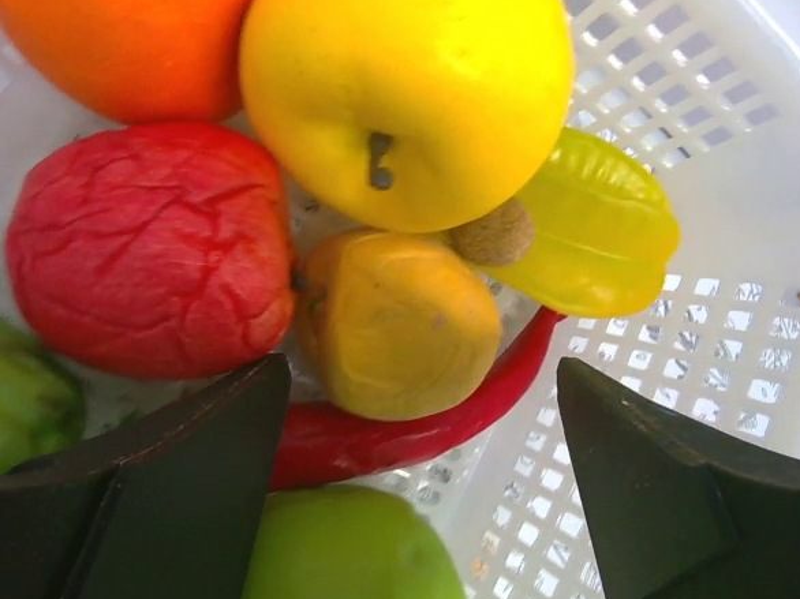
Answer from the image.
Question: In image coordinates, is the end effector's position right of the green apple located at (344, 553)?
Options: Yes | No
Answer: Yes

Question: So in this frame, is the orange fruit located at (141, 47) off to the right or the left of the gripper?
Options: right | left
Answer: left

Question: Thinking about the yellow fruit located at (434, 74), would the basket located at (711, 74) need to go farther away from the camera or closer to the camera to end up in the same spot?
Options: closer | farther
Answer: closer

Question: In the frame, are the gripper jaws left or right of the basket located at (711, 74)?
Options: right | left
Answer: left

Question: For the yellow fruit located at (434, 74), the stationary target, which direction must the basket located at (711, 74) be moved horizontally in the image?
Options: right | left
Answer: left

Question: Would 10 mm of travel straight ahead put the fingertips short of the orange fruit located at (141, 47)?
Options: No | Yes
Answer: Yes

